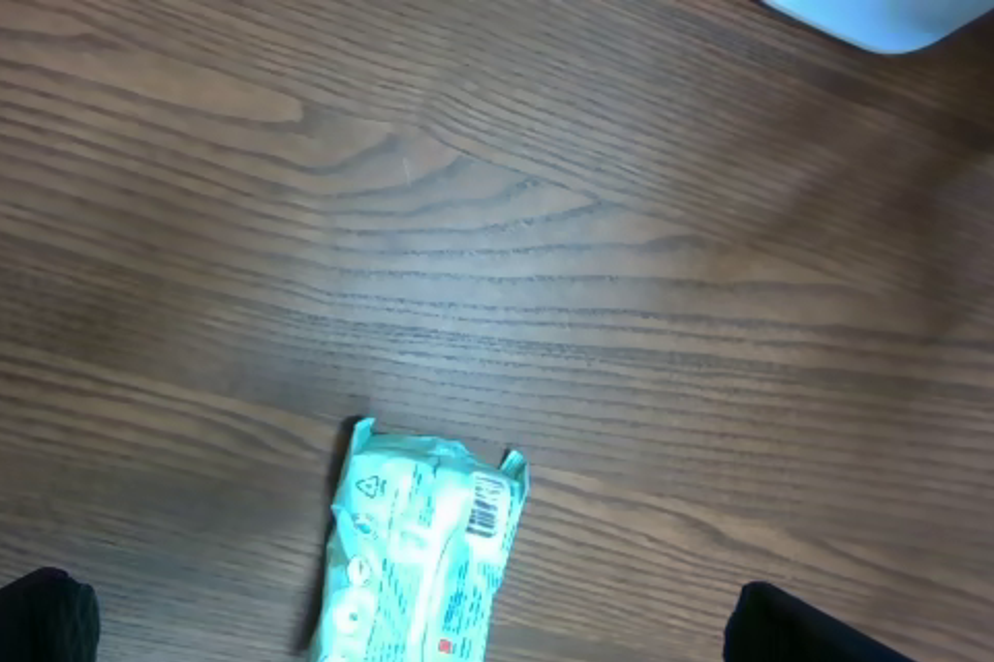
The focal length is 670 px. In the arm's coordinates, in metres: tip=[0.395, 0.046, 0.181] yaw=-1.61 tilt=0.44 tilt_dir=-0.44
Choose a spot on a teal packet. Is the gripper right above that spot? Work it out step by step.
Teal packet: pixel (428, 505)
Going straight down, the gripper lands at: (322, 429)
Gap right in the image ≈ 0.040 m
Gap up in the image ≈ -0.027 m
Image right, in the arm's axes = (cos(yaw), sin(yaw)) = (cos(-1.61), sin(-1.61)) = (-0.039, -0.999)
Image up, in the arm's axes = (-sin(yaw), cos(yaw)) = (0.999, -0.039)
Move = gap right * image right + gap up * image up = 0.040 * (-0.039, -0.999) + (-0.027) * (0.999, -0.039) = (-0.029, -0.039) m
Target = tip + move = (0.395, 0.046) + (-0.029, -0.039) = (0.366, 0.007) m
Length of the move = sqrt((-0.029)^2 + (-0.039)^2) = 0.049 m
Lined up (within 0.02 m)? 0.049 >= 0.02, so no
